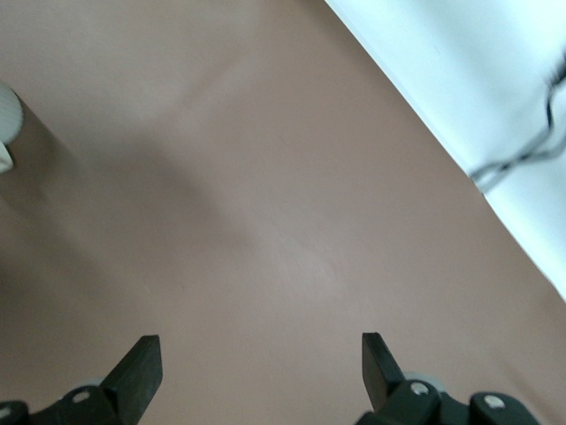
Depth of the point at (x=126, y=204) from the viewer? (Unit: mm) 377 mm
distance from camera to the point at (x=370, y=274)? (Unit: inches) 17.0 in
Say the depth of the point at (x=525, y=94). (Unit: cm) 43.3 cm
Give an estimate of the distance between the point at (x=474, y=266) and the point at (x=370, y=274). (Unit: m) 0.148 m
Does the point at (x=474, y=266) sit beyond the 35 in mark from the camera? No
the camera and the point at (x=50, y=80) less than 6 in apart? No
